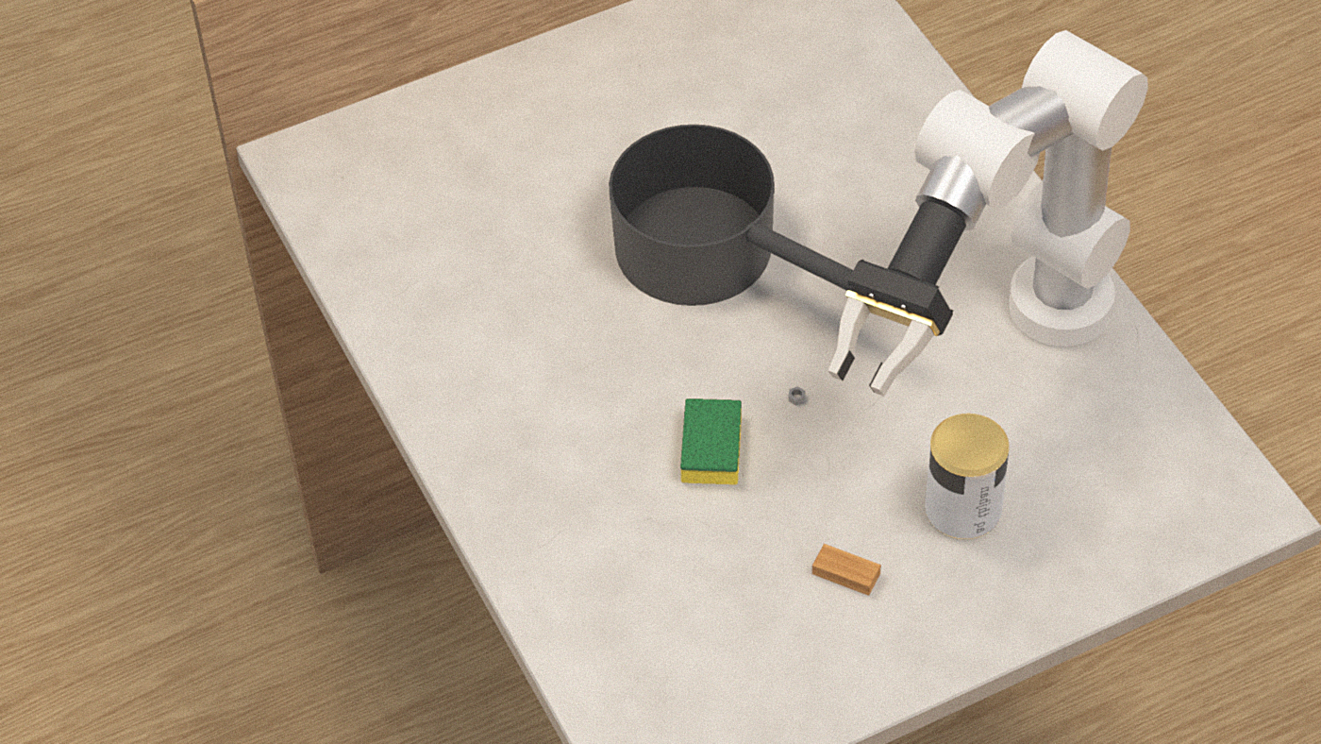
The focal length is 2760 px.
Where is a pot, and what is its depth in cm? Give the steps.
Location: (700, 217)
Opposite edges: (721, 127), (736, 295)
Span in pixels = √((736 - 721)² + (295 - 127)²) = 169 px
Physical span ≈ 18.0 cm
Distance = focal length · physical span / span in pixels = 2760 · 18.0 / 169 = 294.0 cm
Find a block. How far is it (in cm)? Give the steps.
Location: (846, 569)
Opposite edges: (816, 558), (876, 580)
Span in pixels = √((876 - 816)² + (580 - 558)²) = 64 px
Physical span ≈ 6.1 cm
Distance = focal length · physical span / span in pixels = 2760 · 6.1 / 64 = 263.1 cm
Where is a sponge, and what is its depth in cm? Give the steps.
Location: (710, 441)
Opposite edges: (682, 439), (740, 443)
Span in pixels = √((740 - 682)² + (443 - 439)²) = 58 px
Physical span ≈ 5.6 cm
Distance = focal length · physical span / span in pixels = 2760 · 5.6 / 58 = 266.5 cm
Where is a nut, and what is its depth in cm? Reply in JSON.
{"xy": [796, 392], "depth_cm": 276.9}
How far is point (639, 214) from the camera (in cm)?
292.3
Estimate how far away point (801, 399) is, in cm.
275.9
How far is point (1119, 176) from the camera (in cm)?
404.1
